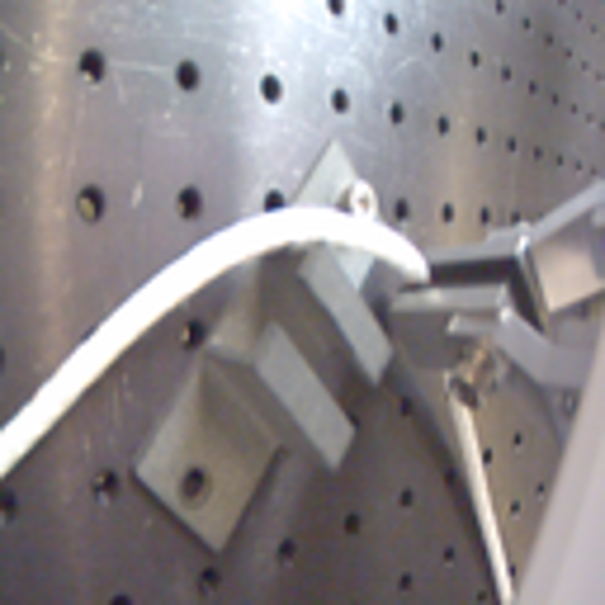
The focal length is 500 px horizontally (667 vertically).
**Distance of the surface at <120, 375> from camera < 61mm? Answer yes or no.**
no

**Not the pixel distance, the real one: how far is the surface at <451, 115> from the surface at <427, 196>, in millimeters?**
28

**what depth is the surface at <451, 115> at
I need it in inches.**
6.6

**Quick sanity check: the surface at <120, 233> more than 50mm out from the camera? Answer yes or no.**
yes

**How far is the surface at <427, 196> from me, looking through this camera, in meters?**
0.161

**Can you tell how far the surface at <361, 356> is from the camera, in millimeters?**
109

